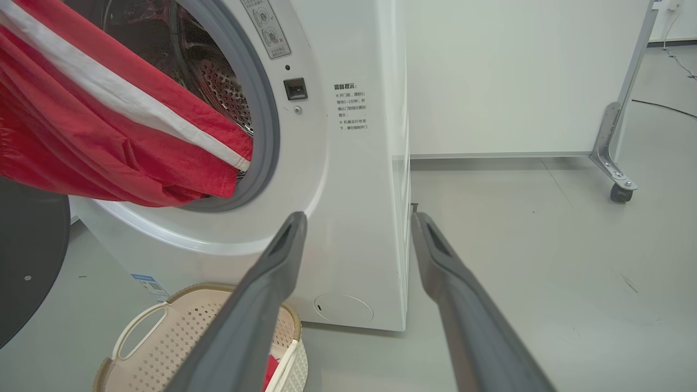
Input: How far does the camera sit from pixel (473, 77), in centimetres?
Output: 75 centimetres from the camera.
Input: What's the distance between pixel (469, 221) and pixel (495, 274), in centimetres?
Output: Best guess: 18 centimetres.
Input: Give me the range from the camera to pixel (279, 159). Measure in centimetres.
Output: Maybe 33 centimetres.
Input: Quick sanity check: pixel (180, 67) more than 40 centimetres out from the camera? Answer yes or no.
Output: yes
